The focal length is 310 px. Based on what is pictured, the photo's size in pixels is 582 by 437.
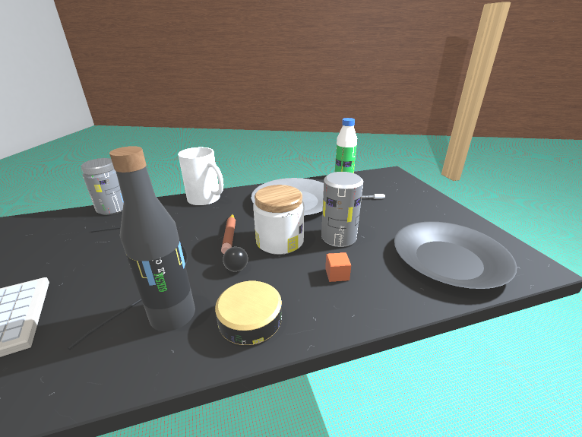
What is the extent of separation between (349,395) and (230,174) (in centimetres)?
204.6

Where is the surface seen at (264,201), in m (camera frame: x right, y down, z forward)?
(-0.044, -0.027, 0.501)

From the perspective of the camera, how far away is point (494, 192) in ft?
7.648

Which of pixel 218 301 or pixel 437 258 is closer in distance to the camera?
pixel 218 301

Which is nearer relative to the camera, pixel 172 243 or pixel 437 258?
pixel 172 243

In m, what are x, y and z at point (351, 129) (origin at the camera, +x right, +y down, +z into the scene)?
(0.147, -0.217, 0.754)

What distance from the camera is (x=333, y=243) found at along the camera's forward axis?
555 mm

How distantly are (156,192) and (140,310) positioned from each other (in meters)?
2.138

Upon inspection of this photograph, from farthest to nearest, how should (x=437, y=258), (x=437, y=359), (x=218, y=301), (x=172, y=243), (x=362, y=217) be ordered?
1. (x=437, y=359)
2. (x=362, y=217)
3. (x=437, y=258)
4. (x=218, y=301)
5. (x=172, y=243)

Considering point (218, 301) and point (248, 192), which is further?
point (248, 192)

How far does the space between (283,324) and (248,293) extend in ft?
0.206

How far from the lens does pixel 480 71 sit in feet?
6.987

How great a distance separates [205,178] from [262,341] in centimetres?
40.8

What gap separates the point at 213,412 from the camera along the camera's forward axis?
0.987 meters

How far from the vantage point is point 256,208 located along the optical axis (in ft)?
1.699

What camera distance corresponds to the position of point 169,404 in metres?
0.333

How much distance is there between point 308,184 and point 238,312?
44.5 cm

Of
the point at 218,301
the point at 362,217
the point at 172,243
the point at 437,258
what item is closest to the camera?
the point at 172,243

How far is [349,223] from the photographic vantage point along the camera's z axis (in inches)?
20.96

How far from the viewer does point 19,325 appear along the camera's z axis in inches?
15.48

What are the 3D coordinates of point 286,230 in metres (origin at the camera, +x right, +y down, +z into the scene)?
(-0.008, 0.020, 0.513)

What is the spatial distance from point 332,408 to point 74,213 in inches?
36.21

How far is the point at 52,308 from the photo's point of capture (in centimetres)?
44.0
